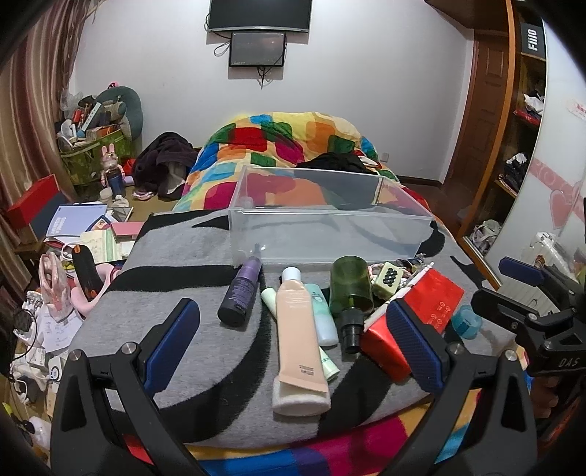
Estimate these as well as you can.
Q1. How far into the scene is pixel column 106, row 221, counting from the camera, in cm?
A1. 57.7cm

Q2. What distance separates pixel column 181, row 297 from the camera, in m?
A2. 0.211m

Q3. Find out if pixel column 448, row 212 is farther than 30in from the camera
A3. yes

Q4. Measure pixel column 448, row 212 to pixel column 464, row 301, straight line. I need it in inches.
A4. 79.1in

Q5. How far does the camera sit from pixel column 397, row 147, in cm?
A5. 194.7cm

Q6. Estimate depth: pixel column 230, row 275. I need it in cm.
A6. 24.8cm

